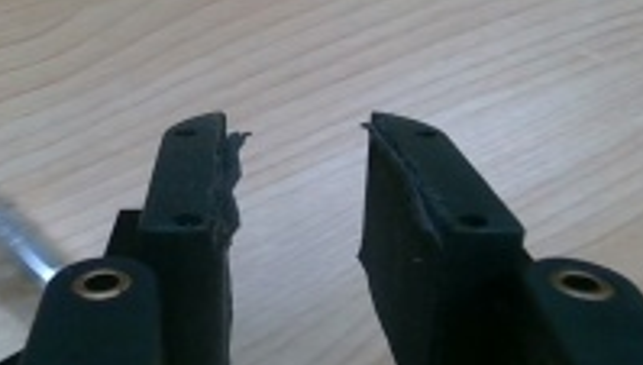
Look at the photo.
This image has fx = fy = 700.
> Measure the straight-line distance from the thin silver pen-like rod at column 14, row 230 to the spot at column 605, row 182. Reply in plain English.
The thin silver pen-like rod at column 14, row 230 and the spot at column 605, row 182 sit about 13.6 cm from each other.
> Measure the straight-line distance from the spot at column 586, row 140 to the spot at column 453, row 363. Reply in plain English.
The spot at column 586, row 140 and the spot at column 453, row 363 sit about 11.7 cm from each other.
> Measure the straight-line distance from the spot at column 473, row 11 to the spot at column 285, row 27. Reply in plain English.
The spot at column 473, row 11 and the spot at column 285, row 27 sit about 5.4 cm from each other.
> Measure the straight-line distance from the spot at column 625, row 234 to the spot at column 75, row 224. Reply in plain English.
The spot at column 625, row 234 and the spot at column 75, row 224 sit about 12.4 cm from each other.
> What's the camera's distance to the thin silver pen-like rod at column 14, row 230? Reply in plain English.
From the viewpoint of this photo, the thin silver pen-like rod at column 14, row 230 is 14.2 cm away.
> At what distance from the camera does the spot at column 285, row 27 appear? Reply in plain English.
The camera is separated from the spot at column 285, row 27 by 19.5 cm.
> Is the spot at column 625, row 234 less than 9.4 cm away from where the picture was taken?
no
